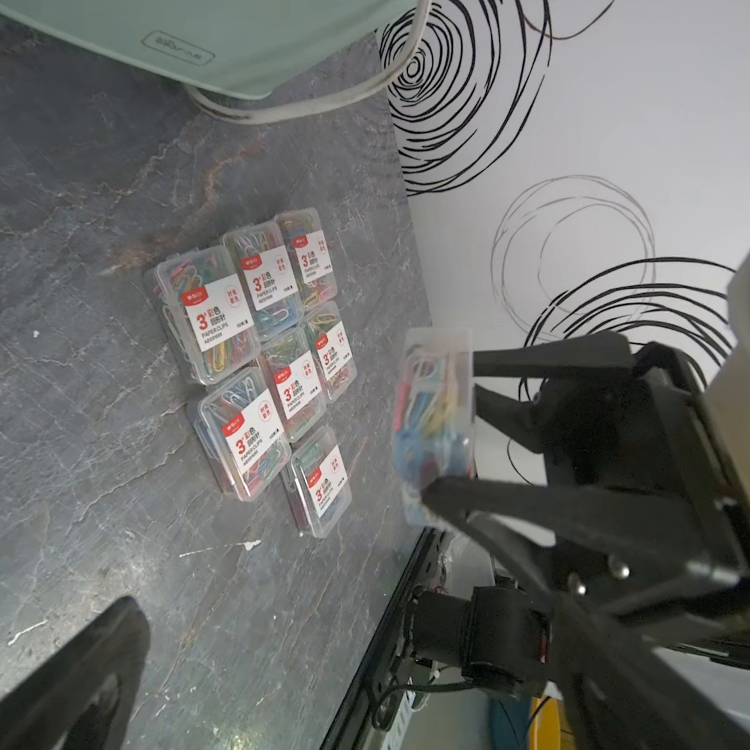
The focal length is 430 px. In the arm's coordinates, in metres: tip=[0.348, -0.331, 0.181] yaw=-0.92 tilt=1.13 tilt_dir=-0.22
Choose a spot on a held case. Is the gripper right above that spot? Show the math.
Held case: pixel (433, 408)
Going straight down, the gripper lands at: (8, 529)
Error right in the picture: about 0.055 m
Error up in the picture: about 0.046 m
Picture right, in the arm's axes = (cos(yaw), sin(yaw)) = (cos(-0.92), sin(-0.92)) = (0.606, -0.796)
Picture up, in the arm's axes = (-sin(yaw), cos(yaw)) = (0.796, 0.606)
Move = error right * picture right + error up * picture up = 0.055 * (0.606, -0.796) + 0.046 * (0.796, 0.606) = (0.070, -0.016) m
New position = tip + move = (0.348, -0.331) + (0.070, -0.016) = (0.418, -0.347) m
Distance to move = sqrt(0.070^2 + (-0.016)^2) = 0.072 m
Lined up (within 0.02 m)? 0.072 >= 0.02, so no
